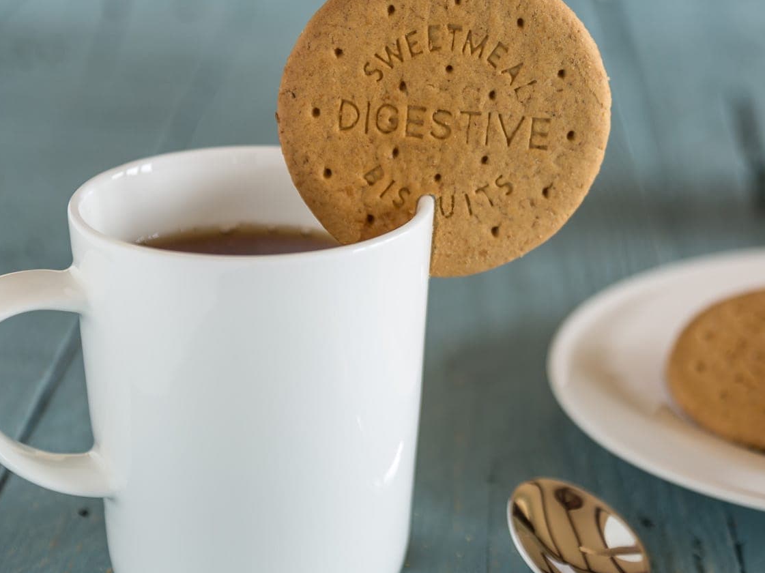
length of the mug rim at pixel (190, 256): 7.5 cm
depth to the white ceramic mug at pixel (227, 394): 37.8 cm
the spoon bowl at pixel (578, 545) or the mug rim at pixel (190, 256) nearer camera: the mug rim
